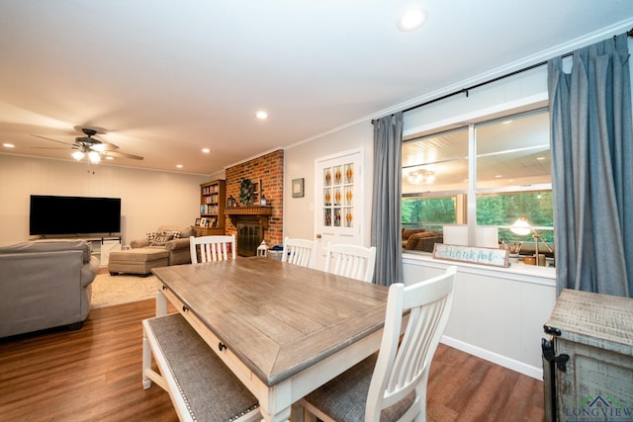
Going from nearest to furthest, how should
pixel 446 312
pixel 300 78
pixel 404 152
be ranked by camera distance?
pixel 446 312 → pixel 300 78 → pixel 404 152

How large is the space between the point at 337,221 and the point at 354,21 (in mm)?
2322

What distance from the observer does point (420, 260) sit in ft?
8.14

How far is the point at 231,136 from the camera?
12.5 ft

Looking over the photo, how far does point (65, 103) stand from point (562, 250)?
471 cm

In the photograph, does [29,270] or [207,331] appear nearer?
[207,331]

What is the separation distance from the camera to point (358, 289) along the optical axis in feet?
4.66

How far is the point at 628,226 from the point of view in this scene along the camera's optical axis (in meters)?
1.47

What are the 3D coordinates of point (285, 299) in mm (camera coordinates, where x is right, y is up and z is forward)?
(-160, -457, 1256)

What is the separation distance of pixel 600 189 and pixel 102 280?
6.26 metres

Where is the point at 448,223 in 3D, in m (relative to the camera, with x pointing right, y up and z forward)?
(1.34, -0.13, 2.47)

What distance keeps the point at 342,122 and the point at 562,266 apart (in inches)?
100

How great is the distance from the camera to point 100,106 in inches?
107

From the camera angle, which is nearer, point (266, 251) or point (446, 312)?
point (446, 312)

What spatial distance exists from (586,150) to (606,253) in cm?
66

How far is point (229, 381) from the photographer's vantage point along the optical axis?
1.04 meters

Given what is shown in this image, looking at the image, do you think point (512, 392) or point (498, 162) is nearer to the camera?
point (512, 392)

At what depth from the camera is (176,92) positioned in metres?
2.44

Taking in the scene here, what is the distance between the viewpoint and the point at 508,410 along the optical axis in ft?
4.94

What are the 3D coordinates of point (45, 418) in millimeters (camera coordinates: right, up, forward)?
(-1543, -1185, 1396)

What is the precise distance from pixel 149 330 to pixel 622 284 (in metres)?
2.83

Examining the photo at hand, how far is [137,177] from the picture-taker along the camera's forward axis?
20.6ft

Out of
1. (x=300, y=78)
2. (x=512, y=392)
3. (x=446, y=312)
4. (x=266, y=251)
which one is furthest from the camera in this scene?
(x=266, y=251)
